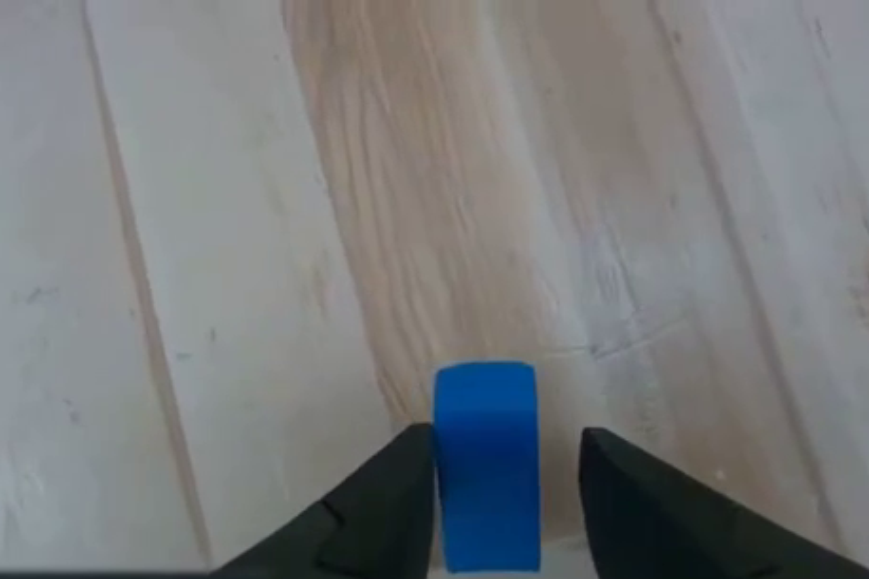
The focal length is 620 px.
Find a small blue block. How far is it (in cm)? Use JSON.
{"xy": [484, 395], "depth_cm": 10.3}
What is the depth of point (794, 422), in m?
0.119
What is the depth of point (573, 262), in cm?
12.6
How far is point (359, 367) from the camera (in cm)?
12.9
